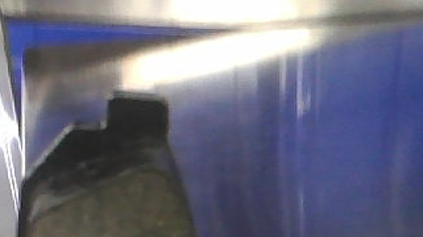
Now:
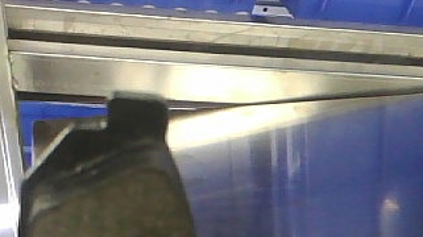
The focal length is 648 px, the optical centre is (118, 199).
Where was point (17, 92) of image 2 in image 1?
[3, 13]
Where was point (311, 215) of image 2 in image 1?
[323, 161]
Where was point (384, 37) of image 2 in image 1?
out of view
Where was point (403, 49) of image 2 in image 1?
out of view
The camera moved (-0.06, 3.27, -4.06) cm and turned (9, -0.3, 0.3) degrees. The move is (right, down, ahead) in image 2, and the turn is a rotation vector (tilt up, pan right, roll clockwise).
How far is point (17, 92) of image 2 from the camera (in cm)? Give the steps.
Same point in image 1: (3, 13)
Lens distortion: small
Without the rotation = (3, 13) rotated by (-9, 0.3, -0.3) degrees = (9, 120)
Parallax in y = 120 - 92 = 28 px
Pixels from centre = 120 - 199 = -79 px
Depth = (focal length · move down - pixels from centre · move ahead) / parallax = (648 · 3.27 - (-79) · (-4.06)) / 28 = (2118.96 - 320.74) / 28 = 1798.22 / 28 = 64.2 cm
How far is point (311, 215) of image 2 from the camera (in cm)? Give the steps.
Same point in image 1: (323, 161)
Lens distortion: small
Without the rotation = (323, 161) rotated by (-9, 0.3, -0.3) degrees = (327, 262)
Parallax in y = 262 - 215 = 47 px
Pixels from centre = 262 - 199 = 63 px
Depth = (focal length · move down - pixels from centre · move ahead) / parallax = (648 · 3.27 - 63 · (-4.06)) / 47 = (2118.96 - (-255.78)) / 47 = 2374.74 / 47 = 50.5 cm
